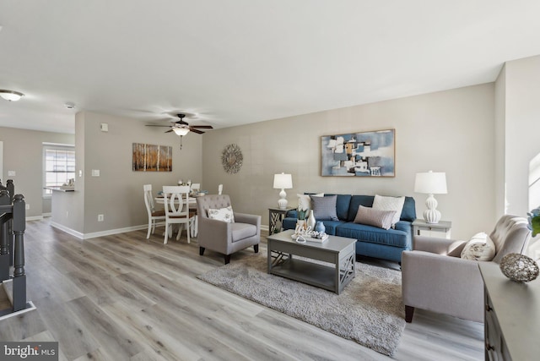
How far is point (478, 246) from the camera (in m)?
1.95
